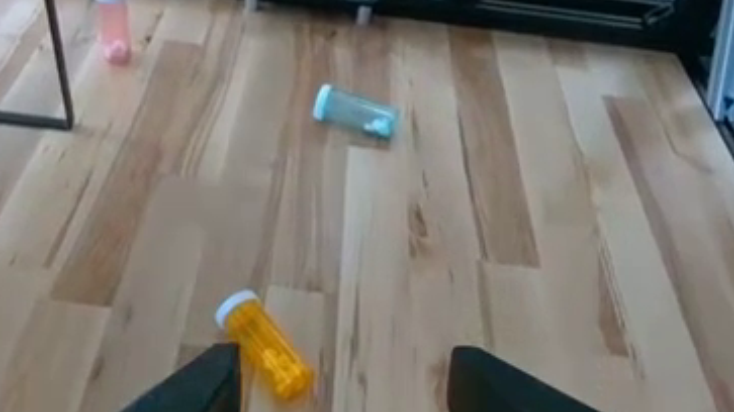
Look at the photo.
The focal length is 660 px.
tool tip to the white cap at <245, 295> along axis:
0.236 m
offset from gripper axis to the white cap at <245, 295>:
left by 0.039 m / down by 0.084 m
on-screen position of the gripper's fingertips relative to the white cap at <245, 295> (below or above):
below
